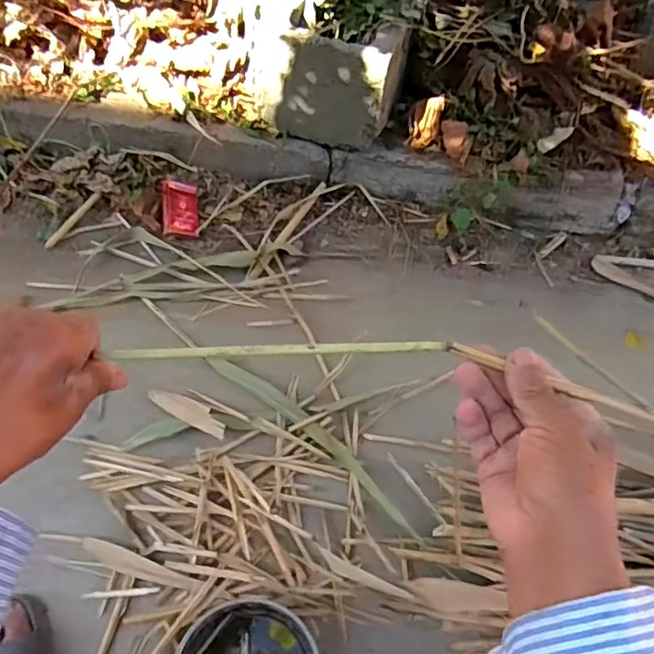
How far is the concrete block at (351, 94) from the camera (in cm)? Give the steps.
Endpoints: (282, 84), (400, 84)
Actual size ~ 18.7 cm
Apparent size = 400 - 282 = 118 px
Focal length ~ 590 px
Distance = focal length * actual size / apparent size = 590 * 18.7 / 118 = 93.5 cm
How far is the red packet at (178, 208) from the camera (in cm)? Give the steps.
Endpoints: (179, 182), (180, 236)
Actual size ~ 8.9 cm
Apparent size = sqrt((180 - 179)**2 + (236 - 182)**2) = 54 px
Distance = focal length * actual size / apparent size = 590 * 8.9 / 54 = 97.2 cm
